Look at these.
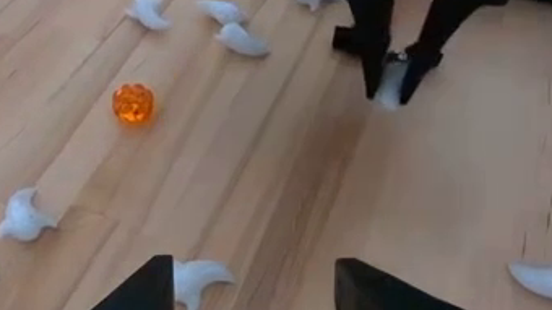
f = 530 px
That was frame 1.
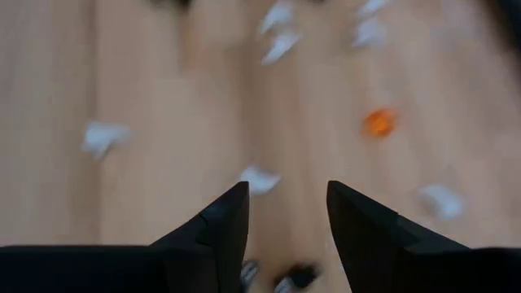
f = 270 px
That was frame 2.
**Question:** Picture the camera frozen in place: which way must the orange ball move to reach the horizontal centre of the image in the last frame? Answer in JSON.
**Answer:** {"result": "left"}

